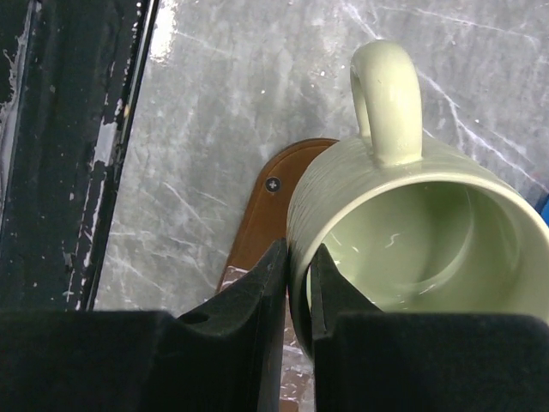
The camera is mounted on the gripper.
Query: Work out how far pixel (468, 362) is from the camera's viewpoint. Give it in cm.
Result: 2.9 centimetres.
Query: Tell me the distance between the camera and pixel (444, 198). Give it in cm.
Result: 17.0 centimetres.
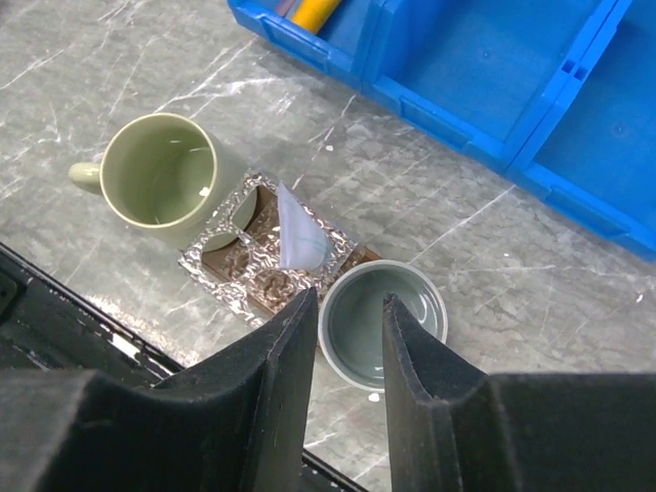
Query: Work out how far pixel (190, 377) is from the camera's viewpoint. Give it in cm.
Result: 7.9 centimetres.
Query: Tell me the distance between the camera and pixel (257, 241). Give it in cm.
Result: 33.3 centimetres.
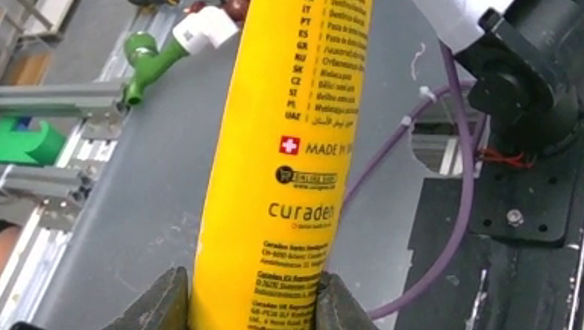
Query: Work out how far pixel (483, 124) is from the camera's viewpoint. Give it in cm.
Result: 53.7 centimetres.
Query: Tell me the distance between the camera and pixel (246, 298). Give it in cm.
Result: 12.7 centimetres.
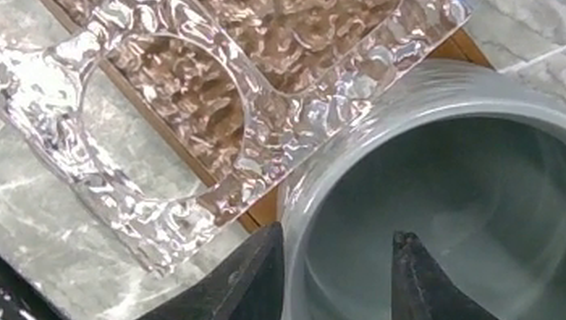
Query: Work out how far pixel (133, 0) is from the camera's viewpoint. Give it in cm.
Result: 15.6 centimetres.
Query: Tell me the distance between the camera and pixel (29, 86). Give it in cm.
Result: 16.2 centimetres.
